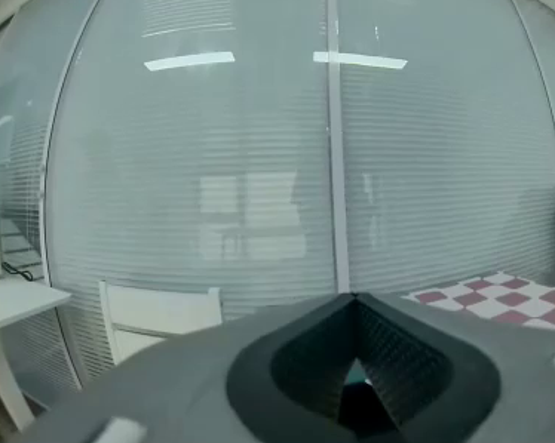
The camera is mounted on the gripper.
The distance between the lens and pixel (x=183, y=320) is 51.0 cm.
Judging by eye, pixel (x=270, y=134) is 58.0 cm from the camera.
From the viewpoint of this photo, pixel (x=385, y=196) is 56.1 cm away.
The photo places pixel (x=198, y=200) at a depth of 61.4 cm.
